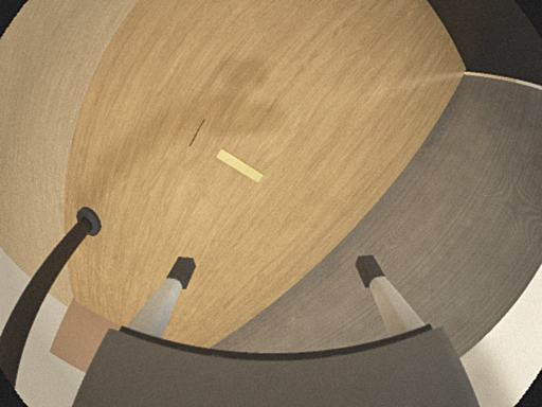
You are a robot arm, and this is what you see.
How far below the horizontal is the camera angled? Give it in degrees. 60
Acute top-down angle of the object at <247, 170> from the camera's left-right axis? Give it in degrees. 37
